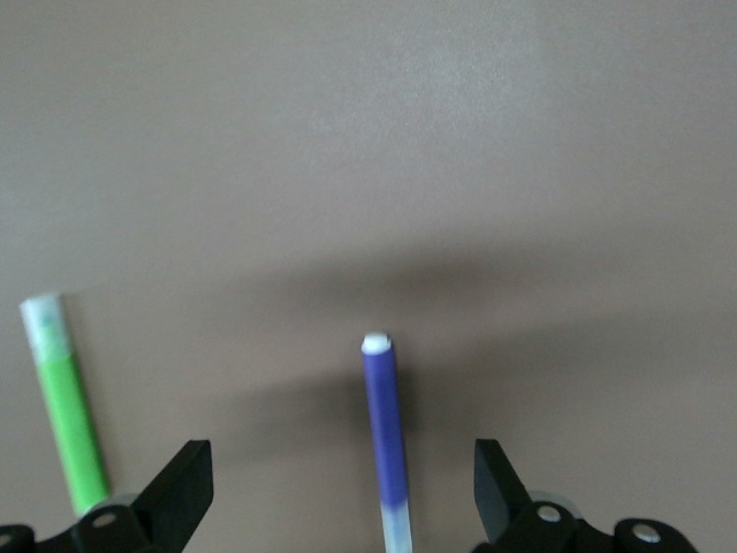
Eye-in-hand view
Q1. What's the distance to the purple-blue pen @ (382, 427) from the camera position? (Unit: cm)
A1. 21.7 centimeters from the camera.

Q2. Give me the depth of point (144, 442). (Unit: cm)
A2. Around 23.9 centimeters.

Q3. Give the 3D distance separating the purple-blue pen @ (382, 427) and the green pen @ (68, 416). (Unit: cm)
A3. Looks like 16.7 centimeters.

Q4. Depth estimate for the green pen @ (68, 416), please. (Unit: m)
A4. Looks like 0.234 meters.

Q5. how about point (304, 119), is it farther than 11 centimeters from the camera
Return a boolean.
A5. true

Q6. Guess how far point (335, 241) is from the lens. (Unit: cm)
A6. Around 21.2 centimeters.

